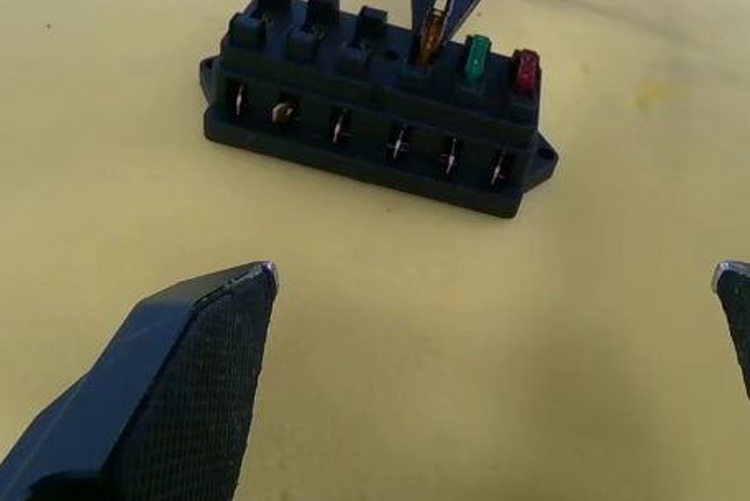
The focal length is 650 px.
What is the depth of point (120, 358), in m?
0.07
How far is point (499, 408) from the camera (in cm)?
14.9
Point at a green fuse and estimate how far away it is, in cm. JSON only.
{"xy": [480, 45], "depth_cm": 18.3}
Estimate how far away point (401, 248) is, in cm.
18.1
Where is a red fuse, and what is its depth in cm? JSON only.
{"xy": [527, 61], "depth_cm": 18.6}
